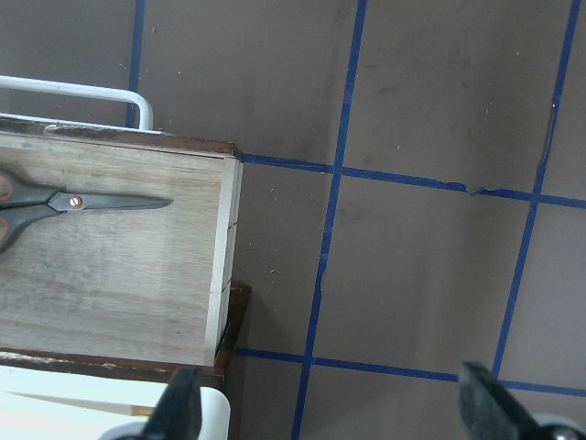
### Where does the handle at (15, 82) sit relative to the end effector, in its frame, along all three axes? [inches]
9.4 inches to the left, 5.9 inches up, 7.6 inches forward

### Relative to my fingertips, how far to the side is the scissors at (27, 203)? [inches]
9.7 inches to the left

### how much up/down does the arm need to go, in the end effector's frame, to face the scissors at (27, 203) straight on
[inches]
2.0 inches up

